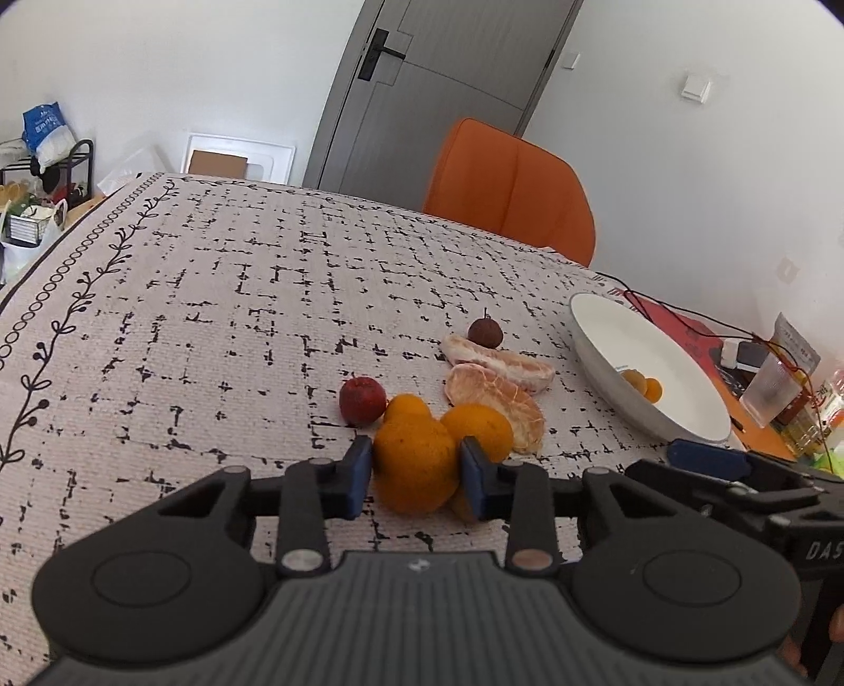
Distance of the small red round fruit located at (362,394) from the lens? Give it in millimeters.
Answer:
189 mm
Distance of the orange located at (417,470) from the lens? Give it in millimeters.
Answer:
143 mm
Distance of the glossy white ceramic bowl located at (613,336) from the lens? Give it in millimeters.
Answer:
385 mm
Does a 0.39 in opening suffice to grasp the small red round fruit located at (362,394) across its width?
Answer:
nope
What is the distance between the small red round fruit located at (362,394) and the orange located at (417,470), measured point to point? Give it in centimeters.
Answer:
5.8 cm
